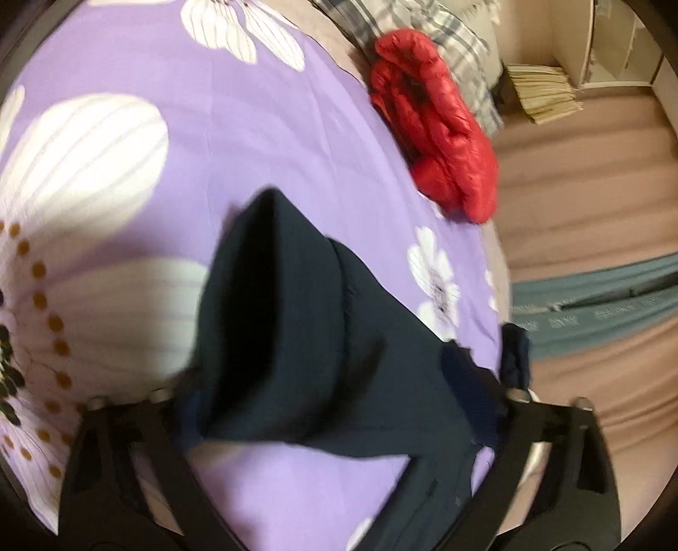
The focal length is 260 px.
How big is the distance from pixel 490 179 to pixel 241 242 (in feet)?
1.98

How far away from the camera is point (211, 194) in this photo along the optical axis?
125mm

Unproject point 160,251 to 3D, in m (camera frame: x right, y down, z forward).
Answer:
(-0.080, -0.009, 0.097)

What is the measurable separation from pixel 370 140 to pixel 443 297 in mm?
311

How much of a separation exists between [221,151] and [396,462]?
12.35 inches

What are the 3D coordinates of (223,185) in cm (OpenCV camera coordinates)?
(-6.6, -4.9, 13.3)

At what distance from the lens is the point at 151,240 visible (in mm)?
93

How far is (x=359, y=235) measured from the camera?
253mm

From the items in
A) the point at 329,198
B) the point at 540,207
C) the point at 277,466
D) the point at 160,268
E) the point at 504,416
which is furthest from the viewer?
the point at 540,207

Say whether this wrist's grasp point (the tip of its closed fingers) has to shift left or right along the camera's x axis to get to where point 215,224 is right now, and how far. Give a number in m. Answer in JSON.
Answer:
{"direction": "left", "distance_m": 0.065}

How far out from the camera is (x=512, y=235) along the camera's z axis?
1.22 metres

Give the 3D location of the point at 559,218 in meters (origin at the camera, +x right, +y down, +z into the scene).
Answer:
(1.211, -0.286, 1.026)

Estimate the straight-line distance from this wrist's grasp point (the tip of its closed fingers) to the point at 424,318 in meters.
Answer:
0.26

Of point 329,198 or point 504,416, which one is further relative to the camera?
point 329,198

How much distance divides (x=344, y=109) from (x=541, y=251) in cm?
138.1

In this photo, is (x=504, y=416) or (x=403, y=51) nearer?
(x=504, y=416)

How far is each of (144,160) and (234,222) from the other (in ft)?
0.20

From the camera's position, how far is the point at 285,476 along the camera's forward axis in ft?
0.40

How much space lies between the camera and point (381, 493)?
182mm

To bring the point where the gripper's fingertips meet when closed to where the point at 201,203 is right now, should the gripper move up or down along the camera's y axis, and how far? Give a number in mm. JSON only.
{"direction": "up", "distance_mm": 70}

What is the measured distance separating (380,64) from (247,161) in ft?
1.29

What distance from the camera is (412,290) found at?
13.34 inches

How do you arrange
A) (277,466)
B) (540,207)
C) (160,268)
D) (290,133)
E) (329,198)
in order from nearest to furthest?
1. (160,268)
2. (277,466)
3. (290,133)
4. (329,198)
5. (540,207)

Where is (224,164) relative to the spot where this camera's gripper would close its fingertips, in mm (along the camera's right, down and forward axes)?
(-68, -97, 5)

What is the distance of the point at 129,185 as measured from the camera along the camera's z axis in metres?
0.09

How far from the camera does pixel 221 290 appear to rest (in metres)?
0.12

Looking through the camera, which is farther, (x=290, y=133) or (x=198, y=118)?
(x=290, y=133)
